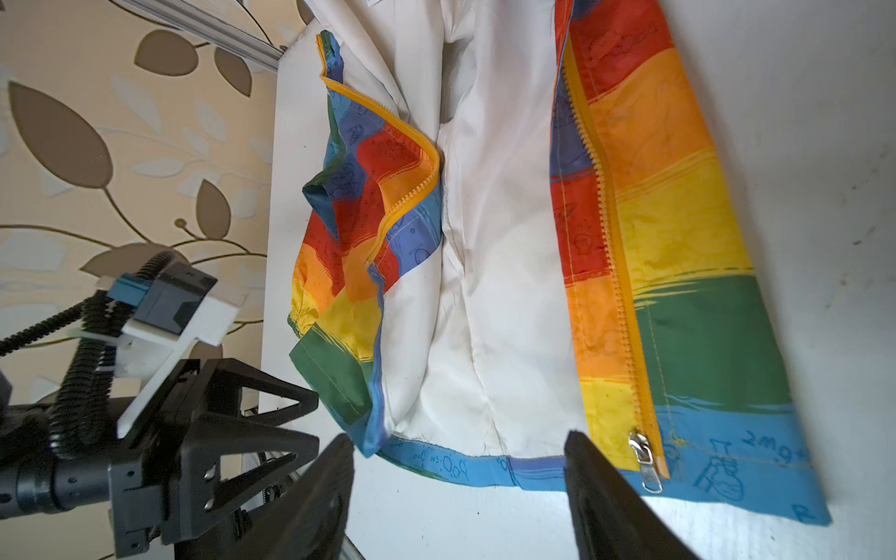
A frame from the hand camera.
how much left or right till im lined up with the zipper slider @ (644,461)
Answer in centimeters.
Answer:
Right: 10.3 cm.
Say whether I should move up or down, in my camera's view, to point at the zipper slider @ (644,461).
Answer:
Down.
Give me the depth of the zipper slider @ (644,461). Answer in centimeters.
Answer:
17.1 cm.
